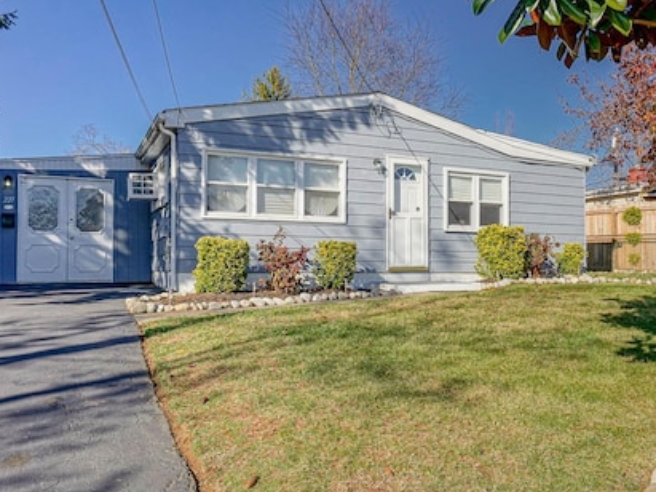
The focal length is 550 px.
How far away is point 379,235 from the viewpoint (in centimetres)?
1018

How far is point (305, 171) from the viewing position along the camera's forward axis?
9.77m

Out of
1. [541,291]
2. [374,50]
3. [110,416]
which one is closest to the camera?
[110,416]

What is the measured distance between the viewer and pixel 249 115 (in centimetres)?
931

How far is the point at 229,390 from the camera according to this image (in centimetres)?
391

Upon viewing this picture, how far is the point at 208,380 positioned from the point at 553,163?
32.1 ft

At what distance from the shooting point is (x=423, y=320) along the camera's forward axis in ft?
19.7

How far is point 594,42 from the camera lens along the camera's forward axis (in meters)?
2.06

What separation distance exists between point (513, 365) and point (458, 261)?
267 inches

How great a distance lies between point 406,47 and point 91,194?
43.9 feet

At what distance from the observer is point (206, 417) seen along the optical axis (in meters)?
3.49

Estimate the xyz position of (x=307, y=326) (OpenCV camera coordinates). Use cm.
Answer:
(-20, 84, 582)

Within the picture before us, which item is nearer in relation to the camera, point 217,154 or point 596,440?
point 596,440

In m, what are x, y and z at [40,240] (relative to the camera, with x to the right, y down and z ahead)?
(-6.23, -0.15, 12.61)

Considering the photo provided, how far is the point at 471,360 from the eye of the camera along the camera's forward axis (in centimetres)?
422

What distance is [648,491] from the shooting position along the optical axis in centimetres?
218

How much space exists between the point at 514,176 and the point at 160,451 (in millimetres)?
9720

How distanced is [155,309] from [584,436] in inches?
243

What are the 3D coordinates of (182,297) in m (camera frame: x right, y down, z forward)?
(-2.12, 0.75, 8.38)

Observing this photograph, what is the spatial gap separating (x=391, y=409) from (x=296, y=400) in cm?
65

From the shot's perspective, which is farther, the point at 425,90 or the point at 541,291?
the point at 425,90

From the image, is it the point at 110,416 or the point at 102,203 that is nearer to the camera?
the point at 110,416

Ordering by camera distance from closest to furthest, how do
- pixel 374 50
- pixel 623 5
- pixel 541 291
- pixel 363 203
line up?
pixel 623 5
pixel 541 291
pixel 363 203
pixel 374 50
